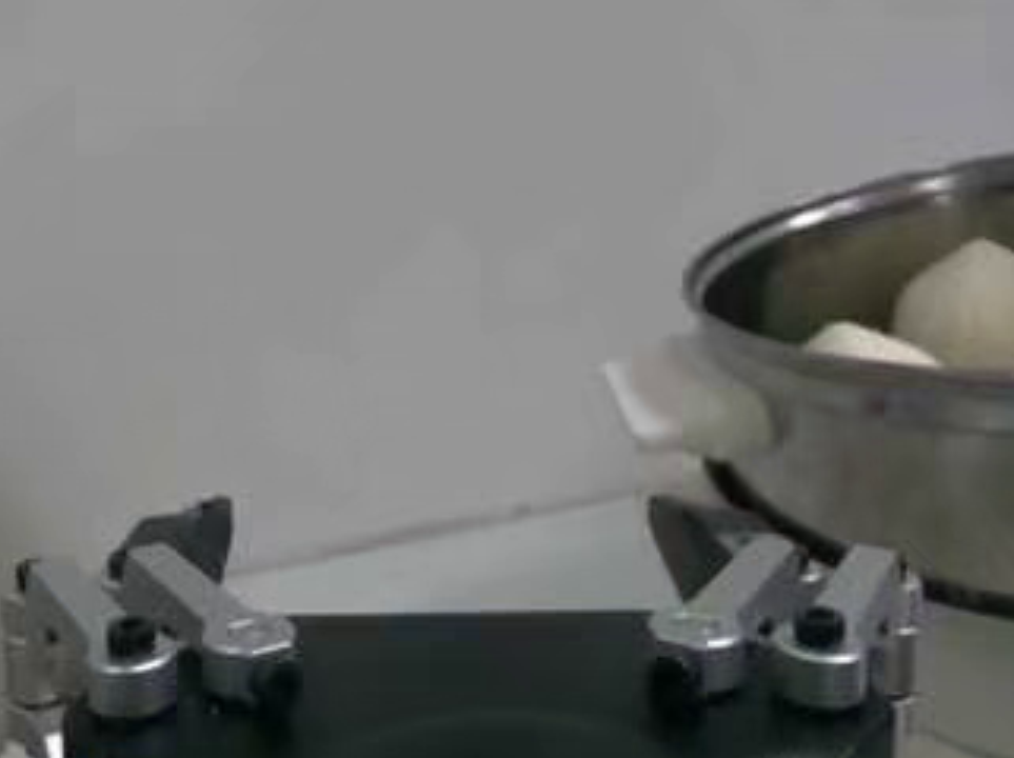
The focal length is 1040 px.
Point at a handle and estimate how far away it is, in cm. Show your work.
Position in the image: (690, 412)
Edge pixels: (625, 429), (740, 383)
Span in pixels = √((740 - 625)² + (429 - 383)²) = 124 px
Physical span ≈ 4.2 cm
Depth = focal length × physical span / span in pixels = 1040 × 4.2 / 124 = 35.2 cm
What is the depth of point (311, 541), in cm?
73.6
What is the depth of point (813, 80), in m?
0.66
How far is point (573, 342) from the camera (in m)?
0.70
